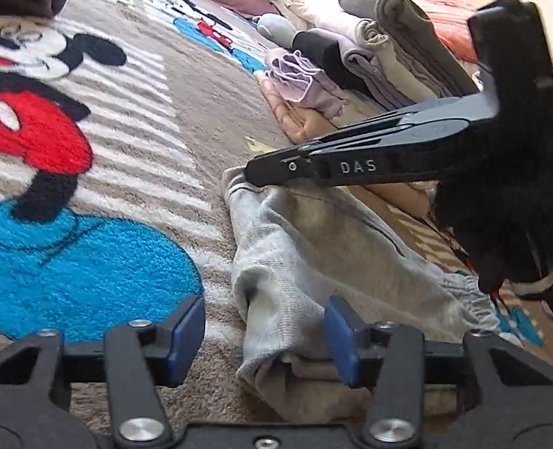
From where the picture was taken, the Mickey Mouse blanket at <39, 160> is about 18.8 centimetres away.
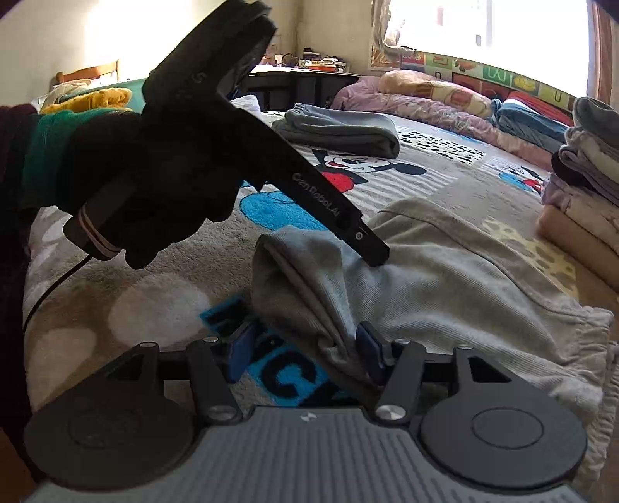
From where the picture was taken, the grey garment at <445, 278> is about 17.0 centimetres away.
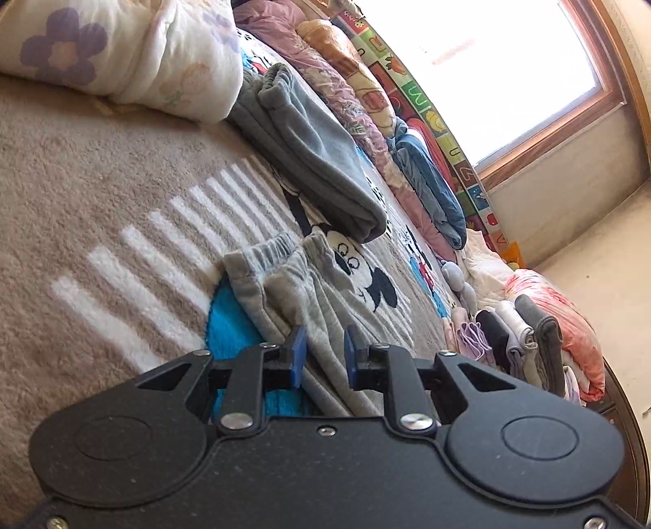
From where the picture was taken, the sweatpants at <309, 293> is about 18.1 centimetres away.
